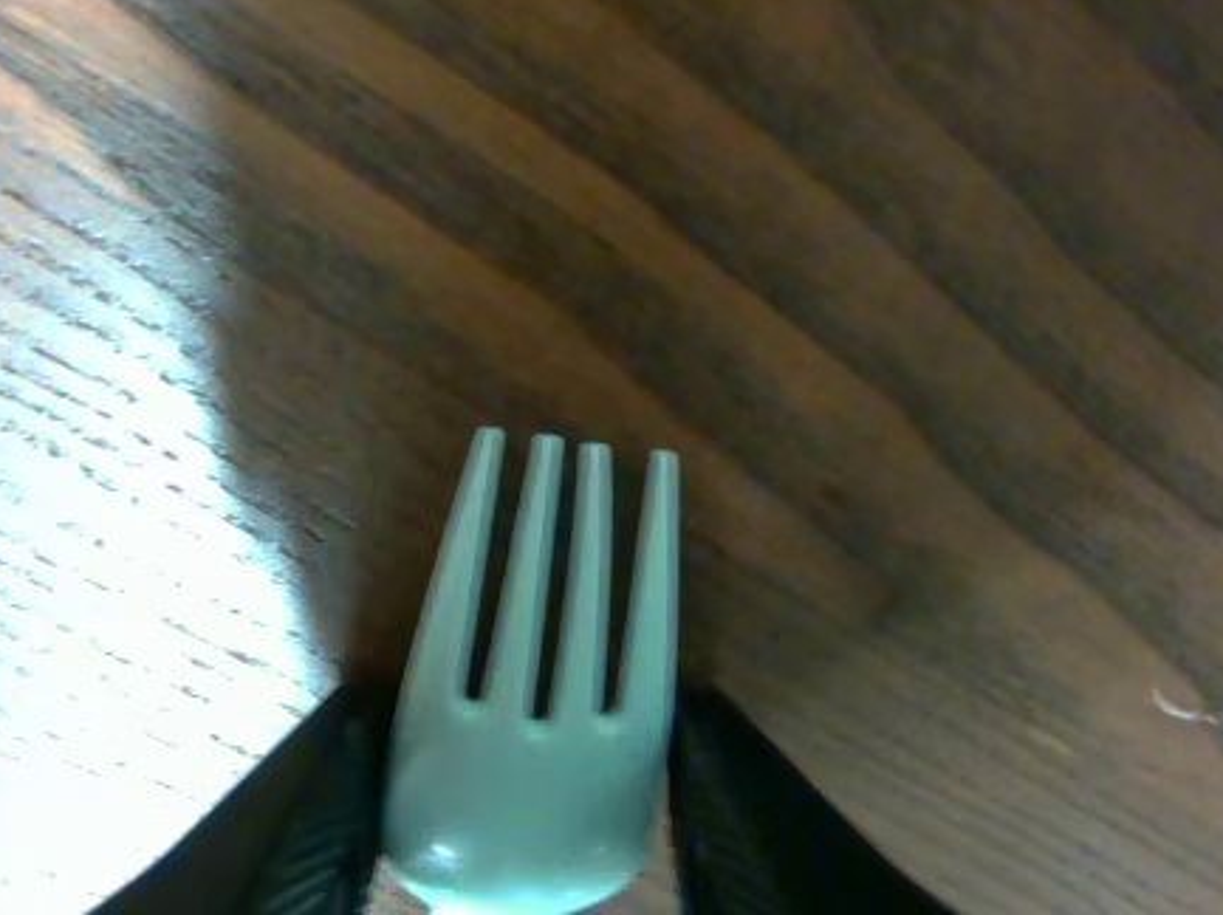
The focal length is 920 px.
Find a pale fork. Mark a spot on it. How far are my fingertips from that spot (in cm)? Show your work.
Where the fingertips would meet: pixel (507, 733), depth ≈ 9.5 cm
Pale fork: pixel (523, 792), depth ≈ 8.1 cm
Forward = object depth − fingertip depth = 8.1 − 9.5 = -1.4 cm
Right of the fingertips ≈ 0.2 cm
Down from the fingertips ≈ 0.0 cm
Distance = √(forward² + right² + down²) = √((-1.4)² + 0.2² + 0.0²) = 1.4 cm
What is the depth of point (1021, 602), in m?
0.087
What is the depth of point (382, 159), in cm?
7.0
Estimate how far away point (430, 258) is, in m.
0.073
